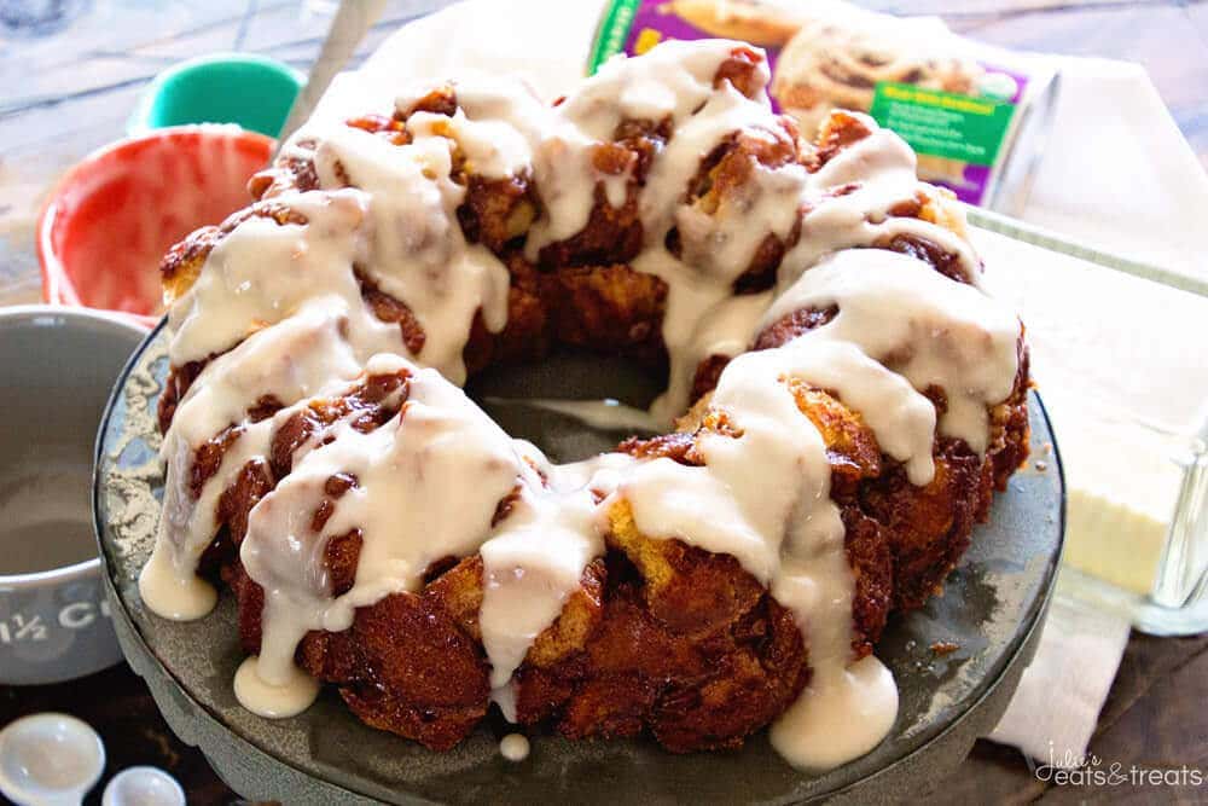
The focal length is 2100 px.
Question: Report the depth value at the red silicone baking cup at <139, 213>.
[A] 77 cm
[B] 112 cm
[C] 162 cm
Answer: [A]

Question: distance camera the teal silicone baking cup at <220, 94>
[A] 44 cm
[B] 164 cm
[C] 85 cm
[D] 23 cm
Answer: [C]

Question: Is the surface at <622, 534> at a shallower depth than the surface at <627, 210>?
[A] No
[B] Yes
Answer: [B]

